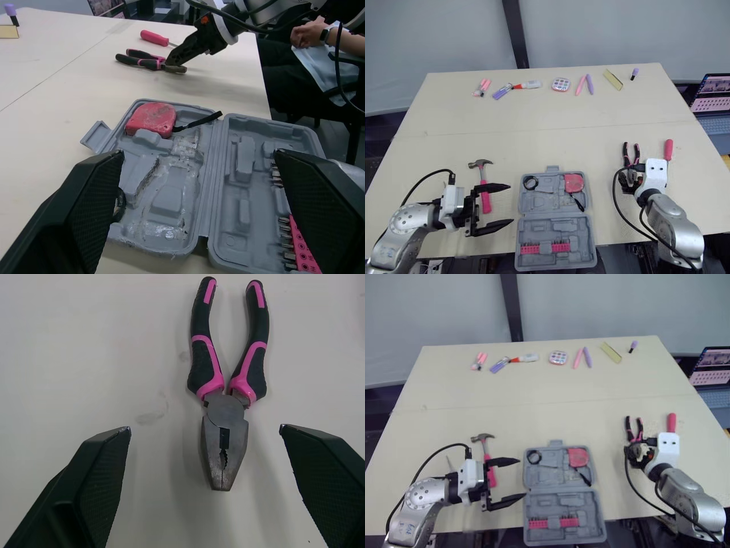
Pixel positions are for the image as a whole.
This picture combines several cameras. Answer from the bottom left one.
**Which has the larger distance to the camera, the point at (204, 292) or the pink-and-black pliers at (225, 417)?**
point at (204, 292)

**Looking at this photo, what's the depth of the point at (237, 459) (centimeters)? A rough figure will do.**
12

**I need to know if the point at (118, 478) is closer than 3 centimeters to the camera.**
no

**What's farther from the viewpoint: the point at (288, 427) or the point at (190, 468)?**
point at (190, 468)

